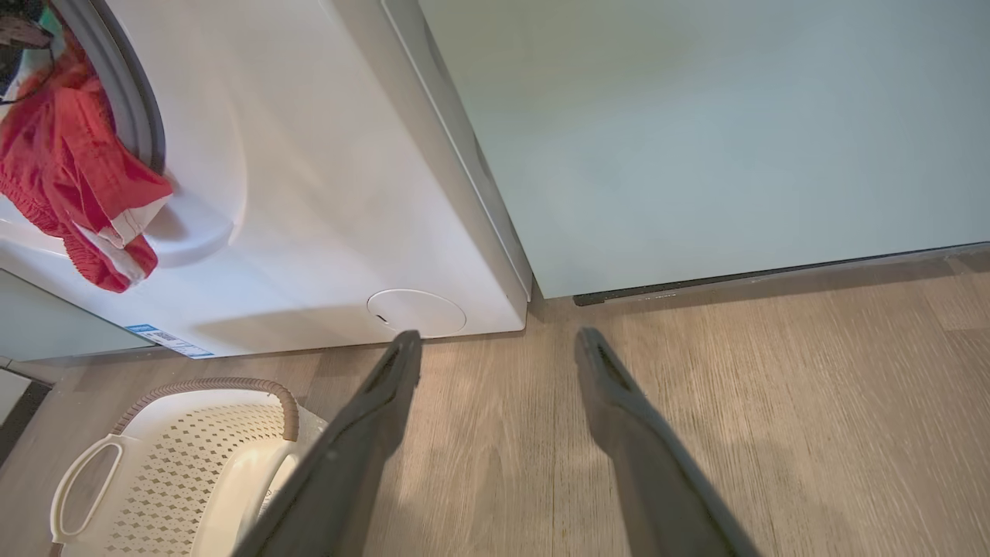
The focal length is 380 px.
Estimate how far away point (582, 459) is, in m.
0.37
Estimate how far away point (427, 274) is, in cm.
35.3
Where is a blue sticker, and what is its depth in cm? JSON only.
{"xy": [166, 339], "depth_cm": 54.0}
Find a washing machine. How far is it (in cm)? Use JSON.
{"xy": [309, 155], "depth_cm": 24.4}
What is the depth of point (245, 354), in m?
0.57
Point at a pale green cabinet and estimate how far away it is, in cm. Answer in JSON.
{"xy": [696, 131], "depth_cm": 21.7}
